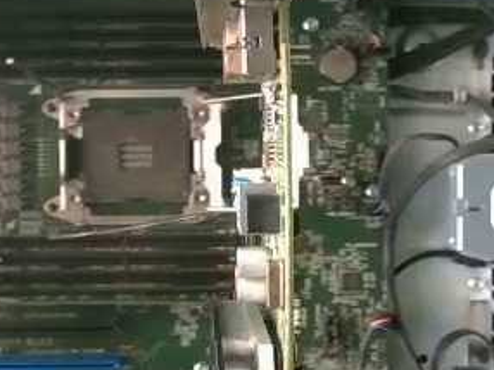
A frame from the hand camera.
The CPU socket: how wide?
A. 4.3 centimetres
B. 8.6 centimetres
B
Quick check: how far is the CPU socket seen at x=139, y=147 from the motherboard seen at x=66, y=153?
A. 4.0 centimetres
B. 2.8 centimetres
A
